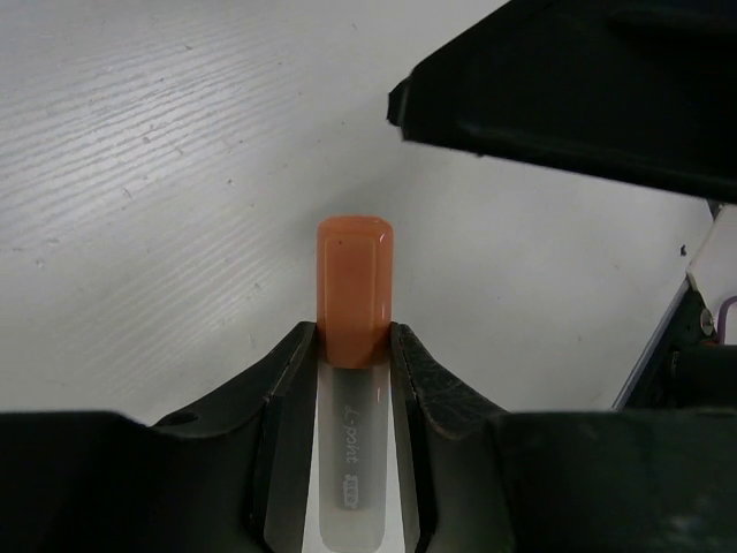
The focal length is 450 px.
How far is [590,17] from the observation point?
0.233ft

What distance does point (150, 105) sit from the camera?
195 mm

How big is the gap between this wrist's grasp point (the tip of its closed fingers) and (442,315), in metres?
0.14

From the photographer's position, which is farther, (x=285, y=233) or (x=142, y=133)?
(x=285, y=233)

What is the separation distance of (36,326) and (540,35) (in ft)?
0.62

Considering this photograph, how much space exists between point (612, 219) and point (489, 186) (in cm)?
15.9

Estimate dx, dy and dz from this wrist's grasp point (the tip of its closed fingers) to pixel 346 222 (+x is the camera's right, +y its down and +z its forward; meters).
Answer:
(-0.002, -0.034, -0.018)

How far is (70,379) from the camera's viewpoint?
0.17 meters

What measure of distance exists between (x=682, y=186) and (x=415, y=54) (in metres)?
0.25

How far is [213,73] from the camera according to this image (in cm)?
21.2

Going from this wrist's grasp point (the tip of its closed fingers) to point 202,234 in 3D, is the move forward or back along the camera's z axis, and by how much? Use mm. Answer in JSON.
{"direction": "forward", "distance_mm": 54}

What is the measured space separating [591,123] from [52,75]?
0.20m

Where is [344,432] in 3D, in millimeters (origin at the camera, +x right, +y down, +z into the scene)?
(-9, 49, 147)

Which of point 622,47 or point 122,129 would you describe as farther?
point 122,129

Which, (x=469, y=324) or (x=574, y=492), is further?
(x=469, y=324)

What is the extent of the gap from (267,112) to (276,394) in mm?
179

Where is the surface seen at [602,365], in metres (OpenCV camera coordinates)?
(0.193, 0.069, 0.374)

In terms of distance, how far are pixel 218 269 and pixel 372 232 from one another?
0.10 metres

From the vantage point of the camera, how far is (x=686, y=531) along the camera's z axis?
2.9 centimetres

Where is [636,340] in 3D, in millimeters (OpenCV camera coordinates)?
(241, 52, 407)

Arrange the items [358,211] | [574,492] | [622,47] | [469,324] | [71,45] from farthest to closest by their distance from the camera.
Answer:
[469,324]
[358,211]
[71,45]
[622,47]
[574,492]

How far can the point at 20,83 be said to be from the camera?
6.70 inches

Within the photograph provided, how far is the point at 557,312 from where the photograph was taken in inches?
13.62

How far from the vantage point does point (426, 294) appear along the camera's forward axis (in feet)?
0.90

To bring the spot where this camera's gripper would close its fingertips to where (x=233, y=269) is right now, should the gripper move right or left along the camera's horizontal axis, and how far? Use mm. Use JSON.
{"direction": "left", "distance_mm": 59}

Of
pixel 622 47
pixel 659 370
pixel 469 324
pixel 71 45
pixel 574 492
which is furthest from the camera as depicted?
pixel 659 370

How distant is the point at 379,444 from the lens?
0.15 m
